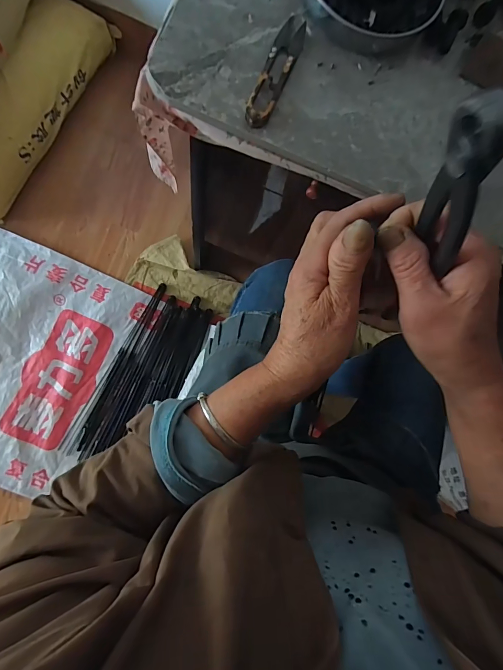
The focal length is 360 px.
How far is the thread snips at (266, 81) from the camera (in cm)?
32.4
